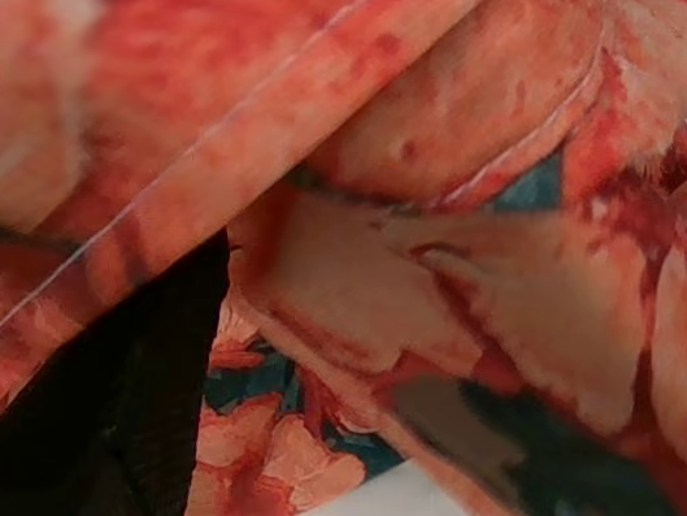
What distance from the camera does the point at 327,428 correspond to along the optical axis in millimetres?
395

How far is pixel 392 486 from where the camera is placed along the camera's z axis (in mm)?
413

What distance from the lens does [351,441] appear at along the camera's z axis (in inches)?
15.22

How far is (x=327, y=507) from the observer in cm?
41.3

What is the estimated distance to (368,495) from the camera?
0.413 m
